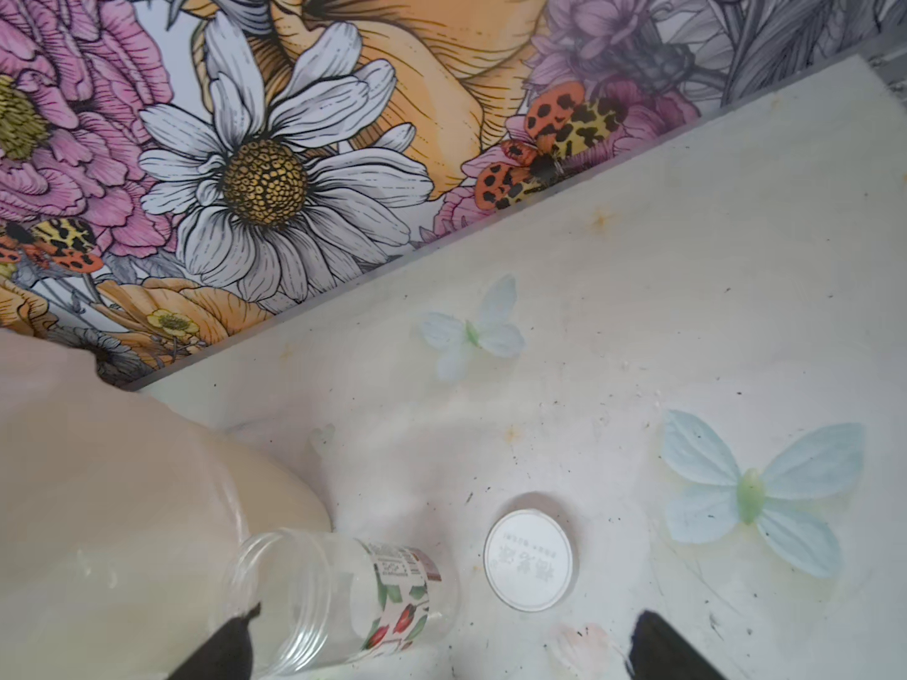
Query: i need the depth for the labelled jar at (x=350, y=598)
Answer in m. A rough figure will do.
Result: 0.22 m
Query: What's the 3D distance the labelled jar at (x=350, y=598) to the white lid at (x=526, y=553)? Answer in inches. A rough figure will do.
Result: 5 in
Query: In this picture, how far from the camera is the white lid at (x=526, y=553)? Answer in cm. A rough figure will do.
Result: 30 cm
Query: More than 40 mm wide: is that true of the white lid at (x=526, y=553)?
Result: Yep
